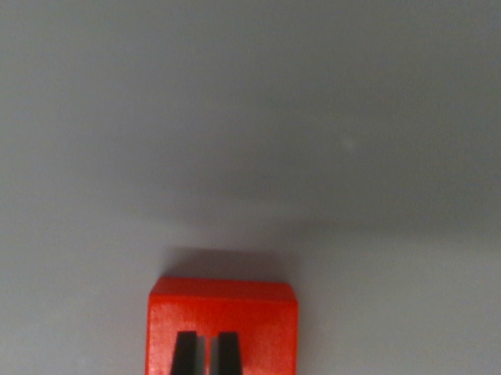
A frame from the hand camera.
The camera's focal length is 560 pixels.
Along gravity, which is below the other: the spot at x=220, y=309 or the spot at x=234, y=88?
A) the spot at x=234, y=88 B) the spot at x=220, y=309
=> A
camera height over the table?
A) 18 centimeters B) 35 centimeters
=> A
